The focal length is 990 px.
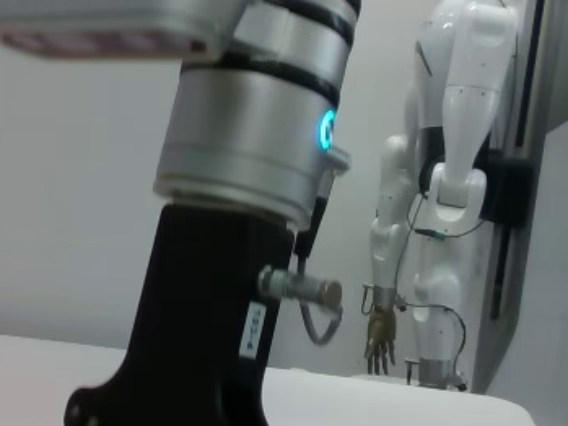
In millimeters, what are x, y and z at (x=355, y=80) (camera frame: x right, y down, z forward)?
(187, -350, 2630)

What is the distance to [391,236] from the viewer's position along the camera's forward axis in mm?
2421

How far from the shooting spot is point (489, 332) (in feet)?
7.034

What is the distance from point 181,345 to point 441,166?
1.675m

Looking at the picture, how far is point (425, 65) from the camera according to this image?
2129 millimetres

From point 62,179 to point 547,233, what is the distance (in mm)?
1416

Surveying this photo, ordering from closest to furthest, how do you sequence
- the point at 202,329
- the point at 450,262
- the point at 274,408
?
the point at 202,329 < the point at 274,408 < the point at 450,262

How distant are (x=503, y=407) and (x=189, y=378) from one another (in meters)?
0.531

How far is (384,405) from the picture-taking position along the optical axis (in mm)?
771

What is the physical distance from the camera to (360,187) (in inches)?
105.17

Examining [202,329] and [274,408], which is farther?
[274,408]

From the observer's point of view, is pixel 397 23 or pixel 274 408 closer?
pixel 274 408

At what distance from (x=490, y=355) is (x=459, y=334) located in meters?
0.242

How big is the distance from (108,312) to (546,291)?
1400 millimetres

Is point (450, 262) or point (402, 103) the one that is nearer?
point (450, 262)

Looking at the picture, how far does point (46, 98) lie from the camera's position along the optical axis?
844 millimetres

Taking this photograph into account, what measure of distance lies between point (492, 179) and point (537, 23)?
0.328 m

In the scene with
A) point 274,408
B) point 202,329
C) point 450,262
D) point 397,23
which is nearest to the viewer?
point 202,329

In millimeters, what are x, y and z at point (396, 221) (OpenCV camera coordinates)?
(269, 21, 2418)

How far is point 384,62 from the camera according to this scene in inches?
102.75

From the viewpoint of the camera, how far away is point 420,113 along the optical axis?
215.0cm

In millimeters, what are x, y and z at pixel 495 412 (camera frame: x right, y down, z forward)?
(162, 154, 789)

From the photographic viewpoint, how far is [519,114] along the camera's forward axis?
81.33 inches
